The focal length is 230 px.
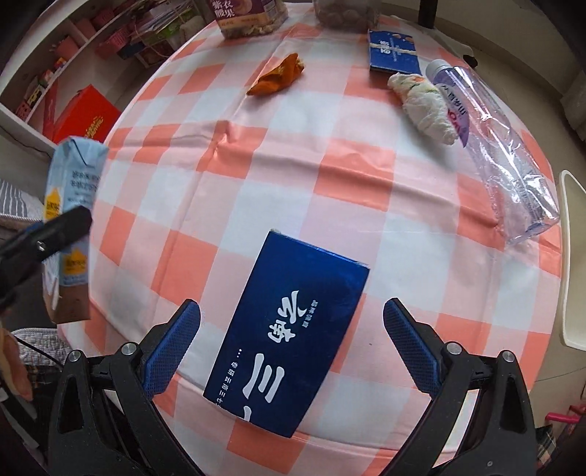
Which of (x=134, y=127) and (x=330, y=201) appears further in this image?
(x=134, y=127)

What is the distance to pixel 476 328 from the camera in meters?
0.114

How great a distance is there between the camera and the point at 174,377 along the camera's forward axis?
0.144 m

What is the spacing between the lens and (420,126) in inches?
5.79

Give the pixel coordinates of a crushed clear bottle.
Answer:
(494, 136)

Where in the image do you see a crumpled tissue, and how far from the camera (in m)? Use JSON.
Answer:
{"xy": [425, 103], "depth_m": 0.131}

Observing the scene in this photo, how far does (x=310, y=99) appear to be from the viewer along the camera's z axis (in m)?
0.183

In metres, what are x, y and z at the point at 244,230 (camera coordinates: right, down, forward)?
(-0.036, -0.006, 0.163)

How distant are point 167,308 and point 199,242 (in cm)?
6.2

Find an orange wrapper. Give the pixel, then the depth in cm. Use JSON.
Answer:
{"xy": [277, 75], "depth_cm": 18.0}

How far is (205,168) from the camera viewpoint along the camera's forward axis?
0.602 feet

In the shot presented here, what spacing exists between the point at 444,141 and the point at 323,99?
0.114 metres

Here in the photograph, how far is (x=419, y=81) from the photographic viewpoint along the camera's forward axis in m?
0.133

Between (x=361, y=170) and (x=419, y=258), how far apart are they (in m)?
0.076

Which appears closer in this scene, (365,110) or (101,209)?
(365,110)

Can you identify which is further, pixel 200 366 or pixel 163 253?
pixel 163 253

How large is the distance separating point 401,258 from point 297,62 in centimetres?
21.1

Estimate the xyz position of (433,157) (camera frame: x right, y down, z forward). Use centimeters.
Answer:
(11.4, -6.6, 14.9)

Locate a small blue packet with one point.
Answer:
(394, 51)

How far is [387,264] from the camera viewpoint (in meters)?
0.139

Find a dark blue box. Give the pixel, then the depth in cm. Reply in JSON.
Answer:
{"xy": [289, 330], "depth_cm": 10.3}

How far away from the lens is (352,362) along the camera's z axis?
0.421 ft
